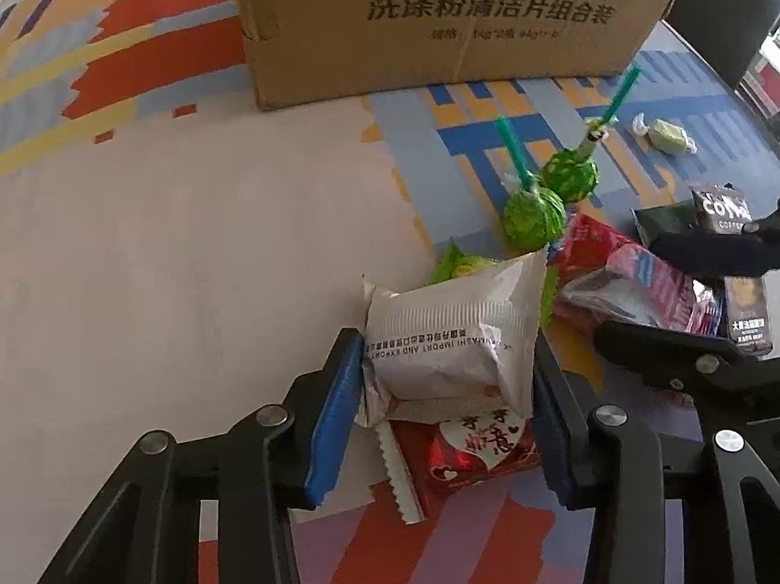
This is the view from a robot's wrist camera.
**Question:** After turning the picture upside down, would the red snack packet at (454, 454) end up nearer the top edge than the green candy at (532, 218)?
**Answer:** yes

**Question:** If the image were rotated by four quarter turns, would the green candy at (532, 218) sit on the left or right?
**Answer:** right

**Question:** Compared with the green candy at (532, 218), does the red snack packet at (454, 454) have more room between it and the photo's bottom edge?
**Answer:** no

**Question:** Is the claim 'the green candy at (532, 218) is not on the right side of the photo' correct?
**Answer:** no

